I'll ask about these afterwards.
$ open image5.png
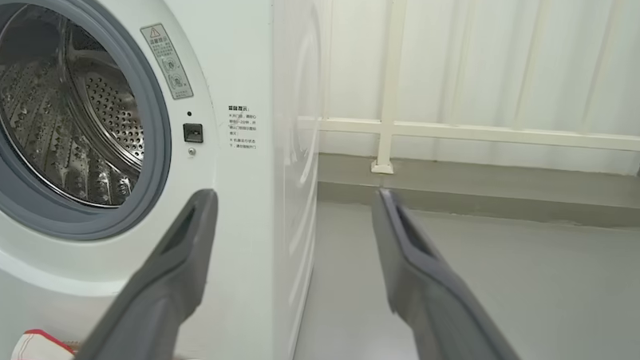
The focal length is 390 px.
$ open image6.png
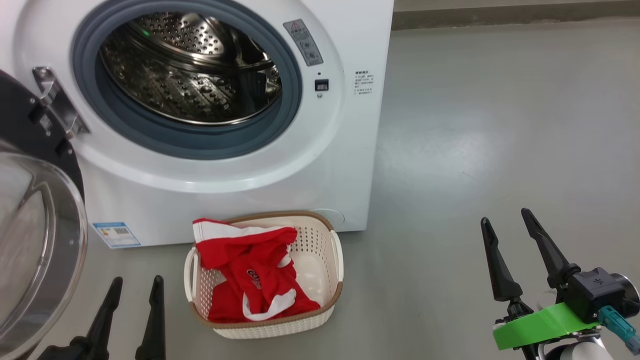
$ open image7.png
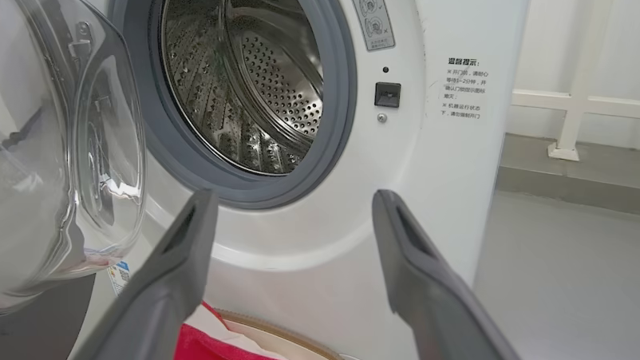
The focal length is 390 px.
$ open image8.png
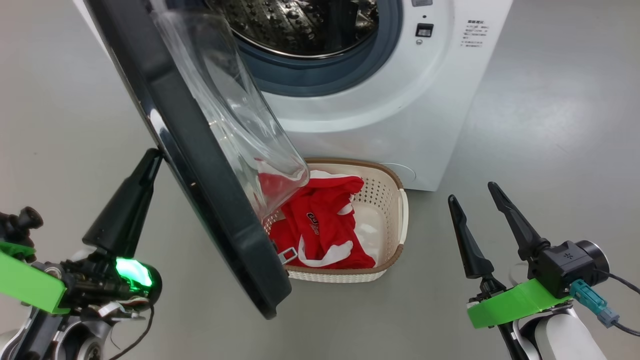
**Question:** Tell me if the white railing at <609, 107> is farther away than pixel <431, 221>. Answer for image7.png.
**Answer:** Yes.

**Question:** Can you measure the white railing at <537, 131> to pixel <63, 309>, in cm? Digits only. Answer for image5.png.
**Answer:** 125.4

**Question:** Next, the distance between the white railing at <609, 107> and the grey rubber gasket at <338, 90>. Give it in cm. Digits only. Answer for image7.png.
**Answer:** 93.0

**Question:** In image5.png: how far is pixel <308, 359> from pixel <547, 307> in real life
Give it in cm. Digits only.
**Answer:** 51.8

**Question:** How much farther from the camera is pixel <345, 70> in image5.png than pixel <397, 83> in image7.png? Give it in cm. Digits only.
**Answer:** 86.7

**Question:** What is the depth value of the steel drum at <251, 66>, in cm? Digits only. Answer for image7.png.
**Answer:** 73.1

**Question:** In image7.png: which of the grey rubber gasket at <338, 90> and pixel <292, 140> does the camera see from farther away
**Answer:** pixel <292, 140>

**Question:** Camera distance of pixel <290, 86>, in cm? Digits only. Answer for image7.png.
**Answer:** 73.6

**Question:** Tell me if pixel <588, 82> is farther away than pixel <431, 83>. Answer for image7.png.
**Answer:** Yes.

